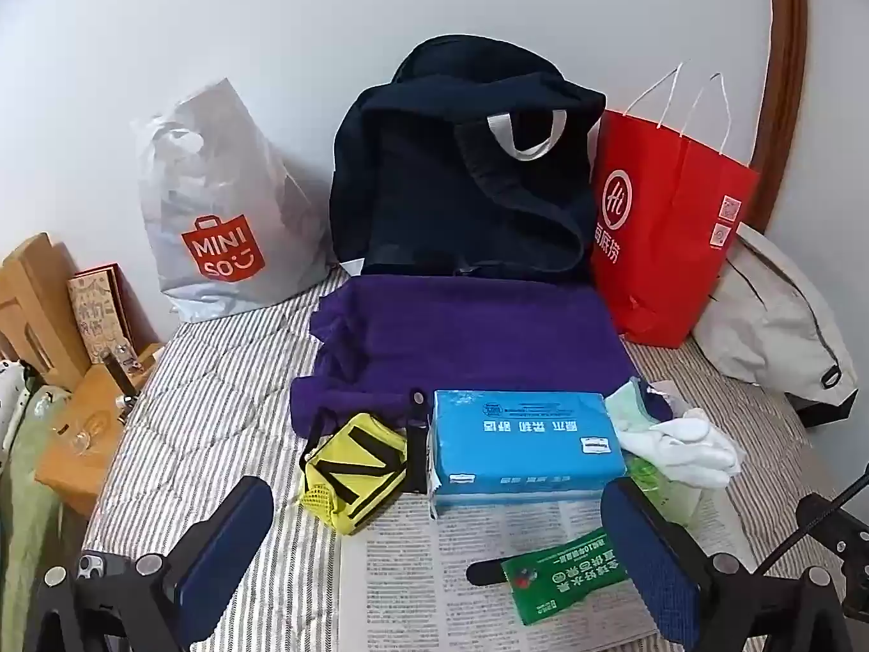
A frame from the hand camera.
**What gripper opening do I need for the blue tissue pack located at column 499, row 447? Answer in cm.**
9.3 cm

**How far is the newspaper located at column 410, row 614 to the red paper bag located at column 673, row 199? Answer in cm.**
46.9 cm

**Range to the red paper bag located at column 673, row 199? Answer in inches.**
13.6 in

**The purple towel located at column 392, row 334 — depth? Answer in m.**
0.460 m

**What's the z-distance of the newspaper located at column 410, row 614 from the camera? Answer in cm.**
24.6 cm

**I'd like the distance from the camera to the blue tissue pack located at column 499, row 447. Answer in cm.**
29.4 cm

